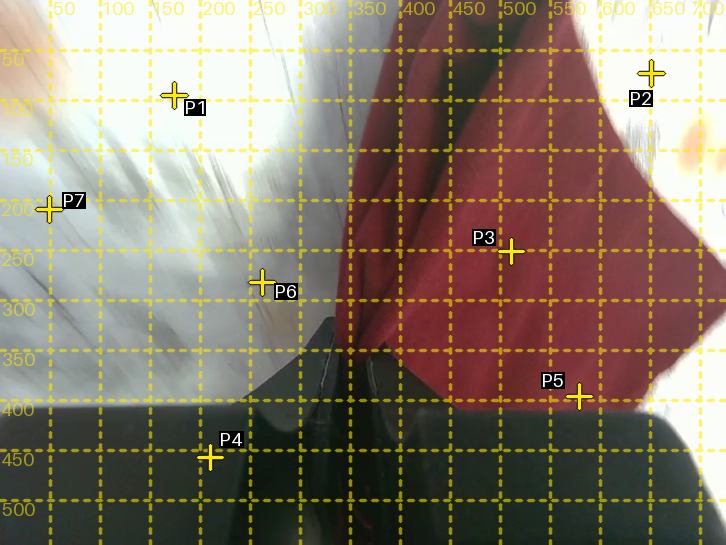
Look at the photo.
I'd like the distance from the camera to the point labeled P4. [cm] I'd say 3.4 centimeters.
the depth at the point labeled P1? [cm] Roughly 12.1 centimeters.
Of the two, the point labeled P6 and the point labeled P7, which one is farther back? The point labeled P6 is further away.
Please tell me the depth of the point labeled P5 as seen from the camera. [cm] That's 25.2 centimeters.
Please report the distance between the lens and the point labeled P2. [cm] About 21.1 centimeters.
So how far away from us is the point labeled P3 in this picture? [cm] Close to 19.3 centimeters.
